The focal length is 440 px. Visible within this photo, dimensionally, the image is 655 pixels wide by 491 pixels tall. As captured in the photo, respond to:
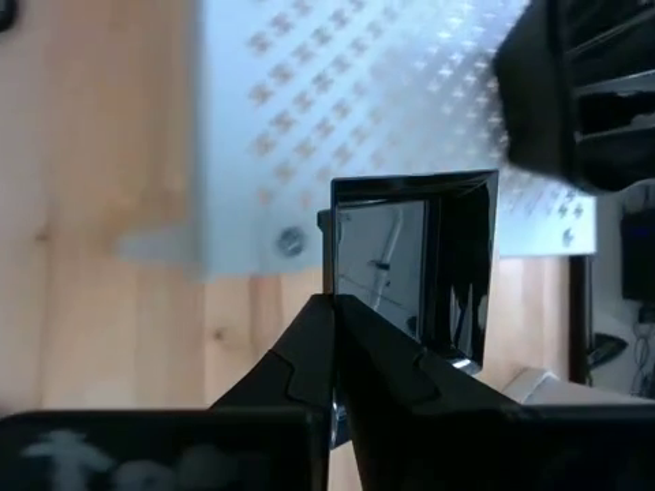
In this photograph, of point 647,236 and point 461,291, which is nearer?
point 461,291

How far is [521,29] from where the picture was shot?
0.186 meters

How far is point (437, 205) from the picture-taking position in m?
0.132

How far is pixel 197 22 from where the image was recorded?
0.128 metres

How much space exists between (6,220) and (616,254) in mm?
2676

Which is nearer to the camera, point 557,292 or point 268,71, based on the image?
point 268,71

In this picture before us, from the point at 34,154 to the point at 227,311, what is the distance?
0.144 metres

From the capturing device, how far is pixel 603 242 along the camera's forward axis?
2287 mm

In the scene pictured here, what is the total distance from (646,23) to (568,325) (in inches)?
15.54

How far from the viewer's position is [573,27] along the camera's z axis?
0.201m

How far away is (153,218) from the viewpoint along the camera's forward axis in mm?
265

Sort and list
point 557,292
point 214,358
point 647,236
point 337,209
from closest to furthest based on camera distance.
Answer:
1. point 337,209
2. point 214,358
3. point 557,292
4. point 647,236

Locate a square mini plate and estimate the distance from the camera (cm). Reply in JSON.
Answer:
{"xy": [412, 266], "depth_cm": 13.4}

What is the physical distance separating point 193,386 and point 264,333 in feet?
0.191

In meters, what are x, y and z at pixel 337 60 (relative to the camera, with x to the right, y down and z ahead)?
(0.003, -0.064, 0.155)

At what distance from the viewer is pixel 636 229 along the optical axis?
2.338 metres

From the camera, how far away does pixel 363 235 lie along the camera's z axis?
4.88 inches

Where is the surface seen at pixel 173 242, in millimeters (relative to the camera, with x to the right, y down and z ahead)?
(-95, -2, 271)
